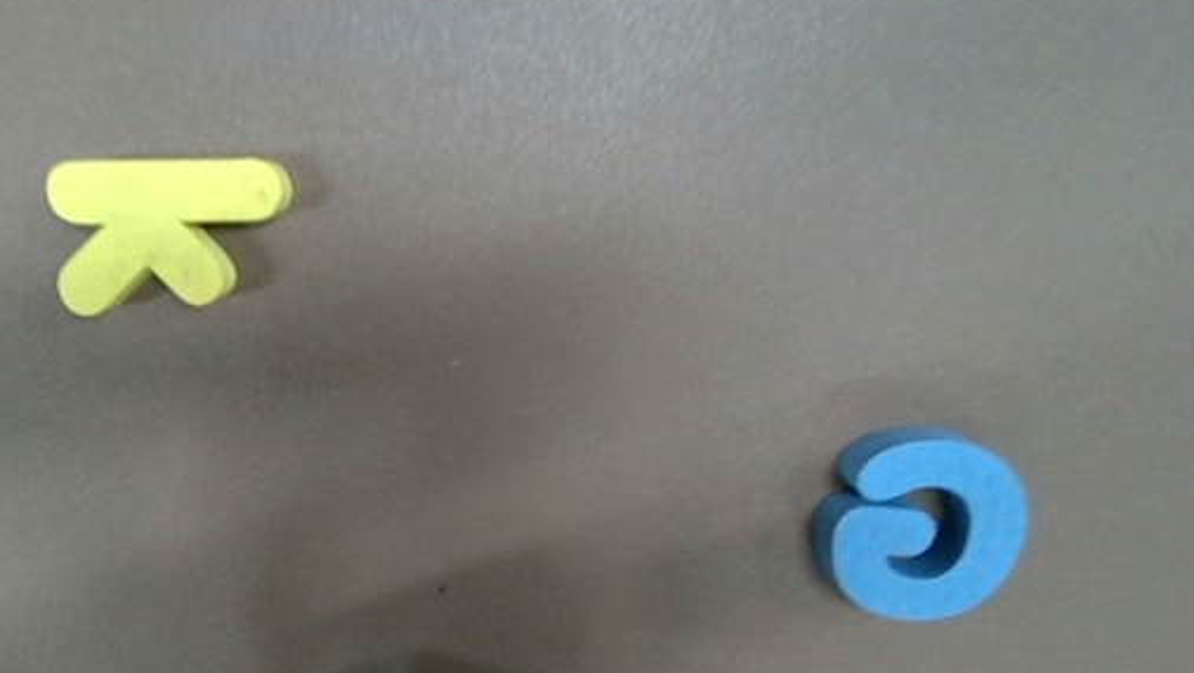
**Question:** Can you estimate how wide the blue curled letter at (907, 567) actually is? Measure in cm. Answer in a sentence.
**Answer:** To fit around the blue curled letter at (907, 567), the fingers should spread 3.0 centimetres.

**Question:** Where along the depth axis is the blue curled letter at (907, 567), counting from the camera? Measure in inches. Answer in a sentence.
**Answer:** Relative to the camera, the blue curled letter at (907, 567) sits at a depth of 5.9 inches.

